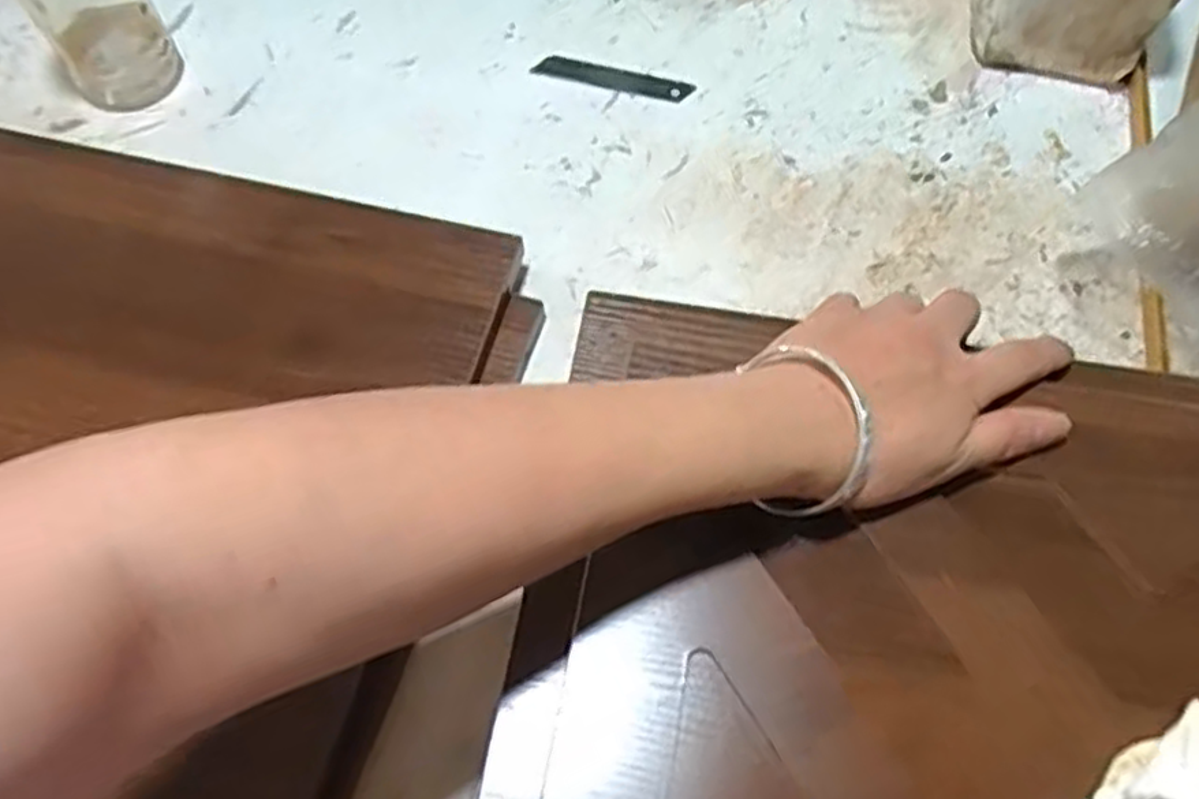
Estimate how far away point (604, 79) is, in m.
0.559
